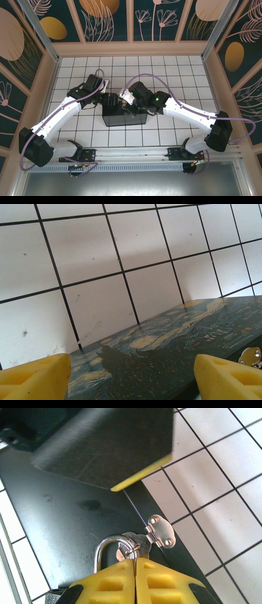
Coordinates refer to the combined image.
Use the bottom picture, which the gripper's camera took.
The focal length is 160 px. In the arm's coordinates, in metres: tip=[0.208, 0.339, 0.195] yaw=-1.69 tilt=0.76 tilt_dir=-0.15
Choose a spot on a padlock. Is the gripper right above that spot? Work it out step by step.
Padlock: pixel (110, 538)
Spot straight below the gripper: (130, 560)
Offset right in the image ≈ -0.014 m
Offset up in the image ≈ 0.016 m
Image right, in the arm's axes = (cos(yaw), sin(yaw)) = (cos(-1.69), sin(-1.69)) = (-0.119, -0.993)
Image up, in the arm's axes = (-sin(yaw), cos(yaw)) = (0.993, -0.119)
Move = offset right × image right + offset up × image up = -0.014 × (-0.119, -0.993) + 0.016 × (0.993, -0.119) = (0.018, 0.012) m
Goal = tip + move = (0.208, 0.339) + (0.018, 0.012) = (0.226, 0.351) m
Length of the move = √(0.018² + 0.012²) = 0.022 m
Lined up (within 0.02 m)? 0.022 ≥ 0.02, so no
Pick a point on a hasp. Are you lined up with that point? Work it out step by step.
Hasp: pixel (161, 530)
Spot straight below the gripper: (130, 560)
Offset right in the image ≈ 0.016 m
Offset up in the image ≈ 0.020 m
Image right, in the arm's axes = (cos(yaw), sin(yaw)) = (cos(-1.69), sin(-1.69)) = (-0.119, -0.993)
Image up, in the arm's axes = (-sin(yaw), cos(yaw)) = (0.993, -0.119)
Move = offset right × image right + offset up × image up = 0.016 × (-0.119, -0.993) + 0.020 × (0.993, -0.119) = (0.018, -0.018) m
Goal = tip + move = (0.208, 0.339) + (0.018, -0.018) = (0.226, 0.321) m
Length of the move = √(0.018² + (-0.018)²) = 0.025 m
Lined up (within 0.02 m)? 0.025 ≥ 0.02, so no
